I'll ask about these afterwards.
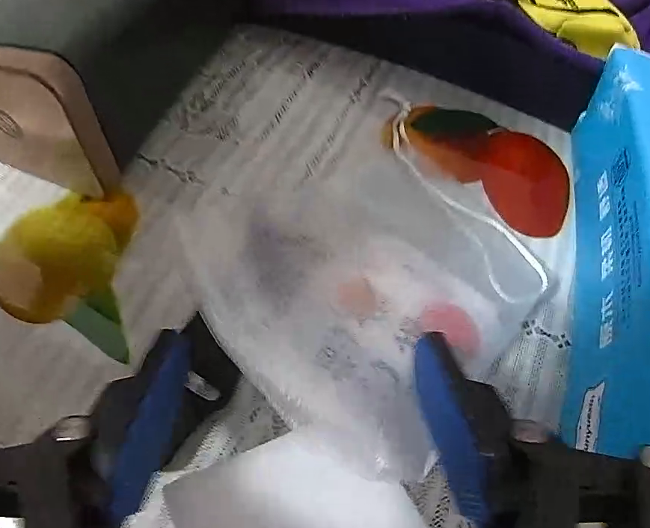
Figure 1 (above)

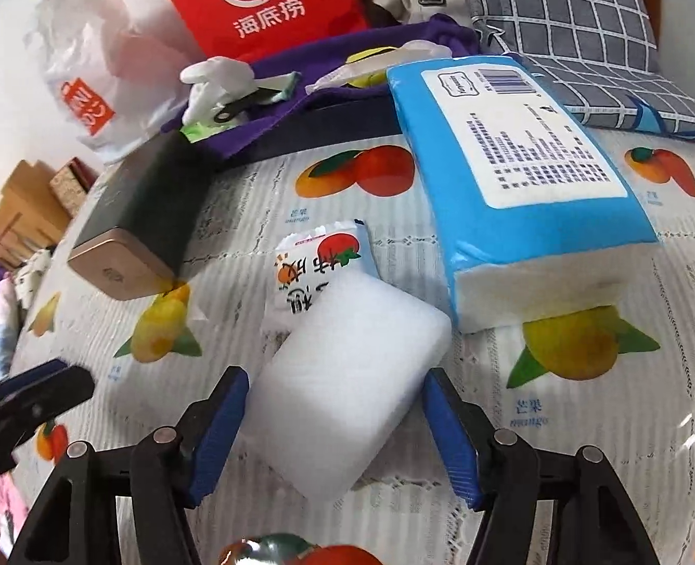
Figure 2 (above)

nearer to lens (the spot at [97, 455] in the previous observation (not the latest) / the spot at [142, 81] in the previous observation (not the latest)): the spot at [97, 455] in the previous observation (not the latest)
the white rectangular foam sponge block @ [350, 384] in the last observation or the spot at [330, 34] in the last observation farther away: the spot at [330, 34] in the last observation
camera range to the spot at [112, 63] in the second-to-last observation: 128 millimeters
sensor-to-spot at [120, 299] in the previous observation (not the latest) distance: 142 millimeters
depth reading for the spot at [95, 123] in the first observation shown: 131 millimeters
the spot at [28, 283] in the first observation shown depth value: 141 millimeters
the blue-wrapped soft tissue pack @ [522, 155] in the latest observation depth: 104 millimeters
